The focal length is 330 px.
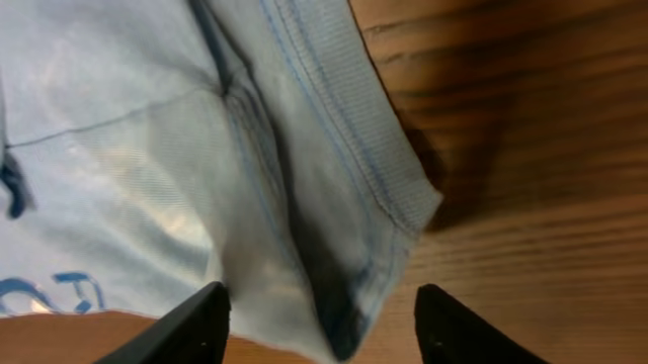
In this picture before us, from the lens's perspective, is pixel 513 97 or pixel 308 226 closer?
pixel 513 97

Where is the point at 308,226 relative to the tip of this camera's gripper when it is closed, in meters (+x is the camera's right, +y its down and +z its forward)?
(-0.004, -0.019, 0.015)

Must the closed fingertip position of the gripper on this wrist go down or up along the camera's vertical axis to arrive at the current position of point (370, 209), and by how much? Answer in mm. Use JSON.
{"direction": "up", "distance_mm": 26}

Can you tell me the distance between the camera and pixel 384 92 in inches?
3.53

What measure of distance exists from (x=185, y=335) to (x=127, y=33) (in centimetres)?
8.6

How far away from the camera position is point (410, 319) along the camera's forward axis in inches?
5.09

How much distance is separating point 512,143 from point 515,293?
5.6 centimetres

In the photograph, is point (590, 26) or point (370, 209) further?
point (370, 209)

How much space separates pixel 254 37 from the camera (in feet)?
0.29

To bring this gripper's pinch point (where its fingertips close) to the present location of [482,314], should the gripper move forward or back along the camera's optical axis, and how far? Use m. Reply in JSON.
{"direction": "forward", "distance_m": 0.024}

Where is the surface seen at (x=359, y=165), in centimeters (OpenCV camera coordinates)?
(1.1, -0.5, 9.7)

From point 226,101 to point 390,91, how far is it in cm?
4.7

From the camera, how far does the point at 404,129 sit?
94 mm

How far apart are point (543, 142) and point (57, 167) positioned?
167mm

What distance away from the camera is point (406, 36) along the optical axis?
3.26 inches

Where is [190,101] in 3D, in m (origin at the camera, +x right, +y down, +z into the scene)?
(-0.040, -0.024, 0.100)

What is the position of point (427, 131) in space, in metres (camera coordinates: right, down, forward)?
(0.030, -0.014, 0.093)

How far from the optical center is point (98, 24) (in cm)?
9.7

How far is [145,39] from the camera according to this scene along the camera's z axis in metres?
0.10

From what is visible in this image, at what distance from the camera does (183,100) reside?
10.0 centimetres

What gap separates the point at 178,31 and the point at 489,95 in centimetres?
8.6

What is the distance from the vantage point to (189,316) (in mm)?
71

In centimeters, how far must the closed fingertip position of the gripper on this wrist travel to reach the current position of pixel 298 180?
3.7

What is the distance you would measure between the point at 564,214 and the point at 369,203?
56 mm
